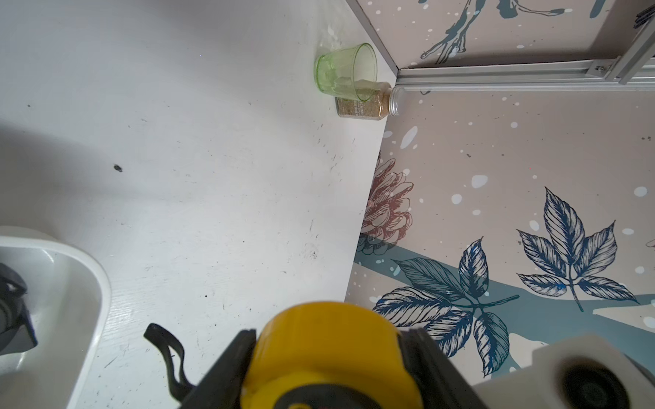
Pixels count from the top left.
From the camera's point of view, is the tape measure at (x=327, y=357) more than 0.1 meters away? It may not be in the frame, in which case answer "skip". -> No
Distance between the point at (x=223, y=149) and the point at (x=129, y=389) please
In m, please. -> 0.262
